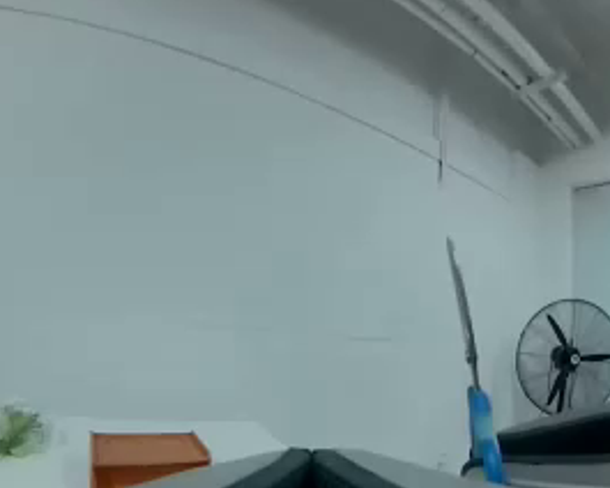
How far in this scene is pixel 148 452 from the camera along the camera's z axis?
604 mm

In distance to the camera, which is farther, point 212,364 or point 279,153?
point 279,153

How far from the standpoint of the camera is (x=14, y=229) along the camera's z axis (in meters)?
0.98

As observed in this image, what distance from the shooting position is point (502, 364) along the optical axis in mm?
2155

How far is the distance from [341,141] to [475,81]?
60.97 inches

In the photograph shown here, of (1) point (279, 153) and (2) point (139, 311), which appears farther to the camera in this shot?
(1) point (279, 153)

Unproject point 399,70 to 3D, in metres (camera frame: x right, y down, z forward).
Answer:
(0.565, -1.067, 1.994)

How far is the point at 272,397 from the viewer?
1.33 metres

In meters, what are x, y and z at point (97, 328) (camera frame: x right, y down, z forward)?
(-0.711, 0.275, 1.065)

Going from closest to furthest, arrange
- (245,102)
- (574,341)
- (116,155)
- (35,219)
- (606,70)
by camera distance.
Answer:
(35,219)
(116,155)
(245,102)
(574,341)
(606,70)

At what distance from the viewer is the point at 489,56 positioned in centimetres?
184.0

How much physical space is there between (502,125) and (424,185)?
4.083 feet

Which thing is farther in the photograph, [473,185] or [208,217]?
[473,185]

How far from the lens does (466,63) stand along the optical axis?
2.41 meters

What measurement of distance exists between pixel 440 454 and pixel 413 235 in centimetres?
132.1

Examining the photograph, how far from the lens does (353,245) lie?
64.31 inches

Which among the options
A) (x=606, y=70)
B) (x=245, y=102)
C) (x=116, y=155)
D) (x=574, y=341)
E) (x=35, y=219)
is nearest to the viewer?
(x=35, y=219)

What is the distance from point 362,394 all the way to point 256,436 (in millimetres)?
724

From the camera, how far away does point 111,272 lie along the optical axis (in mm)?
1118

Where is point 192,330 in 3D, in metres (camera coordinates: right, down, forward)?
(-0.418, 0.314, 1.222)

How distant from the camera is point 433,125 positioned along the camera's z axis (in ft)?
6.81

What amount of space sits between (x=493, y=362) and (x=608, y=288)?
3.541 feet

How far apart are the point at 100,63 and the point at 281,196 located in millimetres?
910
